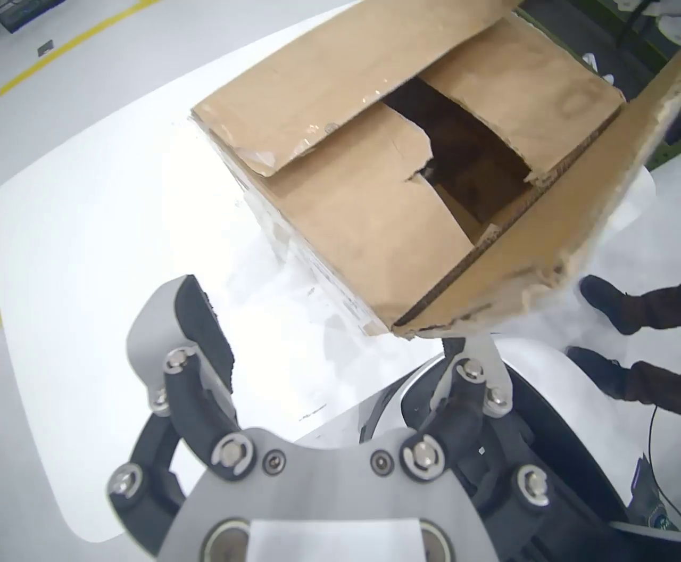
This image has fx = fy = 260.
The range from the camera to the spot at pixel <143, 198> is 14.4 inches.
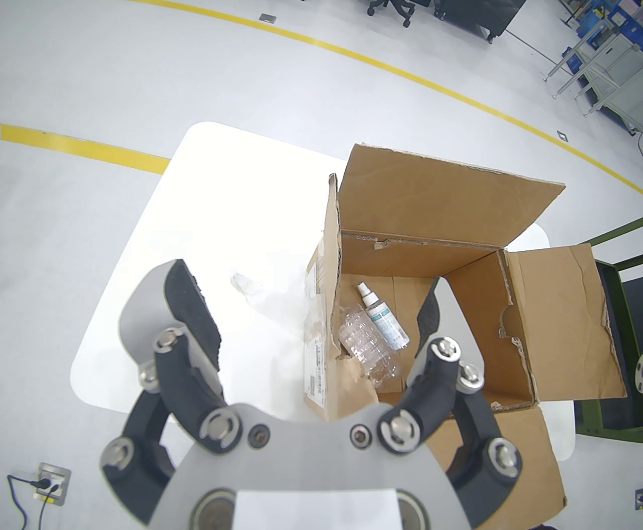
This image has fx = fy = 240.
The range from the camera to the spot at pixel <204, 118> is 50.9 inches.
